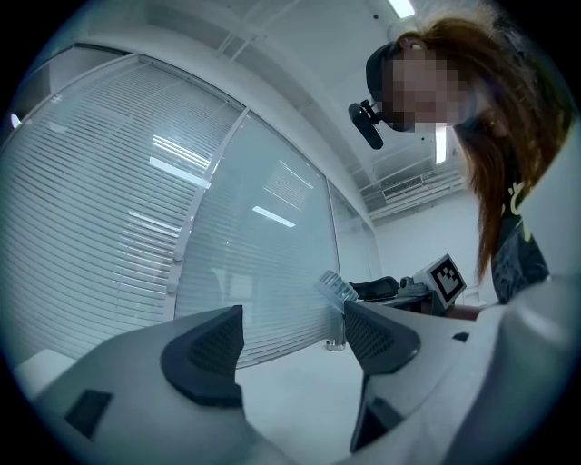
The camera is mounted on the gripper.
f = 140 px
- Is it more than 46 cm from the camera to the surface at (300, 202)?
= Yes.
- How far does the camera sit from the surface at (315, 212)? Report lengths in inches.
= 43.5
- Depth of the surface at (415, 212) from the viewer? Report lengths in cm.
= 262.8
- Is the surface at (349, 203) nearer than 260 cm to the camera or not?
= Yes.
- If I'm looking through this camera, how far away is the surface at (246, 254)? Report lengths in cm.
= 56.1
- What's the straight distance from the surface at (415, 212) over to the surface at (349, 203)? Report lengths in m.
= 2.206
